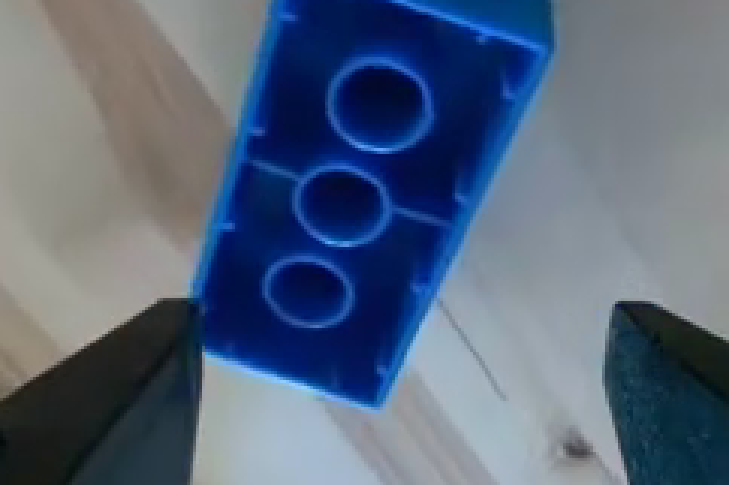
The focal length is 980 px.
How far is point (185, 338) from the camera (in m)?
0.095
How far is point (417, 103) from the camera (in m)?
0.119
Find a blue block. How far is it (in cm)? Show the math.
Pixel: (408, 25)
Endpoints: (242, 121), (476, 199)
Span in pixels = sqrt((476 - 242)^2 + (199 - 121)^2) = 247 px
Physical span ≈ 3.1 cm
Depth = focal length * physical span / span in pixels = 980 * 3.1 / 247 = 12.3 cm
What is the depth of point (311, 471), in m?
0.185
